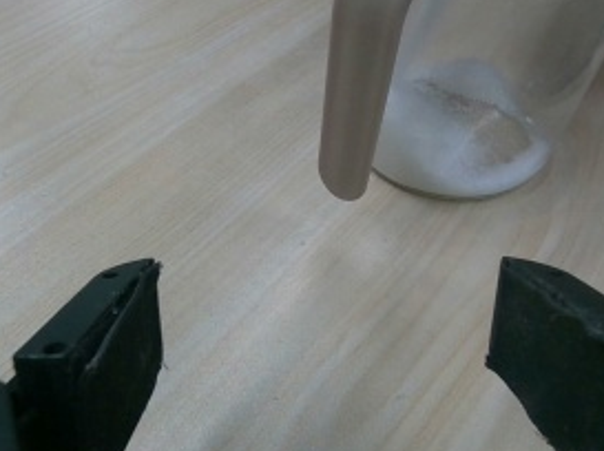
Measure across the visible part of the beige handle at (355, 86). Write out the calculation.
Physical size ≈ 1.5 cm
Edge pixels: (328, 80), (385, 94)
Size in pixels = √((385 − 328)² + (94 − 80)²) = 59 px
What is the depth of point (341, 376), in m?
0.137
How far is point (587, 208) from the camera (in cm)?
17.3
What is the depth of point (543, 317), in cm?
8.1
